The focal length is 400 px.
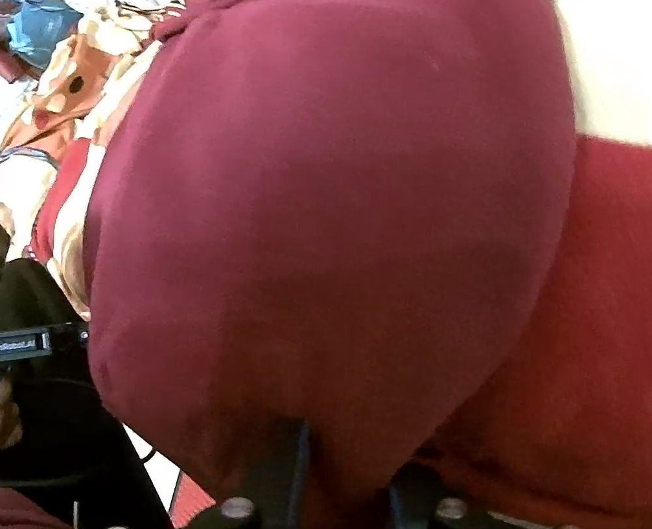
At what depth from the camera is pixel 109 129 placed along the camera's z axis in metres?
0.35

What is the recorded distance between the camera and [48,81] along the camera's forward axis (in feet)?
1.93

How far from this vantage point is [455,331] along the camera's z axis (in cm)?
9.7

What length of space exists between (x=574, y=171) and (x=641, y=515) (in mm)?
102

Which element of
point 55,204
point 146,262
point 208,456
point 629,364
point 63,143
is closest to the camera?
point 629,364

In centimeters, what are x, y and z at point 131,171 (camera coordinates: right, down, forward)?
(-9.5, -4.9, 17.7)

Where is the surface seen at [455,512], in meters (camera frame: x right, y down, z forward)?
(0.028, 0.053, 0.070)

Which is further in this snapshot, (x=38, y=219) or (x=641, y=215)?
(x=38, y=219)

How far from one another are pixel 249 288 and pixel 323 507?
0.235 feet

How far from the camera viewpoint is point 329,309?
11.0 centimetres

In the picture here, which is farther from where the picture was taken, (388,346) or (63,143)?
(63,143)

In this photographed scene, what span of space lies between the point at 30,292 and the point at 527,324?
442 mm

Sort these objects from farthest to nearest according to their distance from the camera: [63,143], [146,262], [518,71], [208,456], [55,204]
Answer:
[63,143], [55,204], [146,262], [208,456], [518,71]

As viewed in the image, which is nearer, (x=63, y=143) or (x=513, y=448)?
(x=513, y=448)

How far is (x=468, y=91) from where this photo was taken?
0.10 metres

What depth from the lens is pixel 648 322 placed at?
77mm

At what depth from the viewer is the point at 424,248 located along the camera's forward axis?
0.10m

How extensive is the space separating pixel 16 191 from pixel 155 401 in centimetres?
63.7

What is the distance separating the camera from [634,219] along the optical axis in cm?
8.2

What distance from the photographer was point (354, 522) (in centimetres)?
10.4

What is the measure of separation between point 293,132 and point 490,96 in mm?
63

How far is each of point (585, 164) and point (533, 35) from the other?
1.95 inches

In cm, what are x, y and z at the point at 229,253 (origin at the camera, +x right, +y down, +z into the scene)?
(-3.1, -0.4, 12.7)
